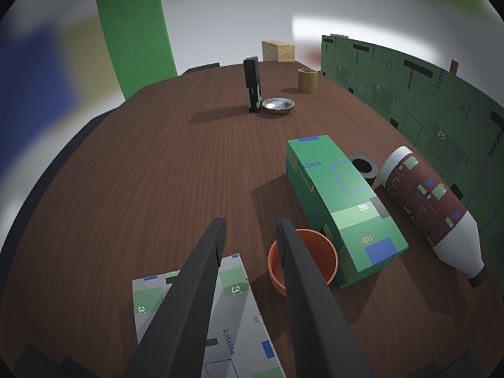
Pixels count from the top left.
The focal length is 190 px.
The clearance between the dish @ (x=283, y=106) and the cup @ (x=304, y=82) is 4.7 in.
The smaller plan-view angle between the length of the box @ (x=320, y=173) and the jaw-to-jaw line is 78 deg.
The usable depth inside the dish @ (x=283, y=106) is 0.7 in.
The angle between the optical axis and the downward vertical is 43 deg.
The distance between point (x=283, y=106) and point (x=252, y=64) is 5.3 in.
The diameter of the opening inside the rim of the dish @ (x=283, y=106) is 2.7 in.
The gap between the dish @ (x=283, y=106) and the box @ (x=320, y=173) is 6.8 in.
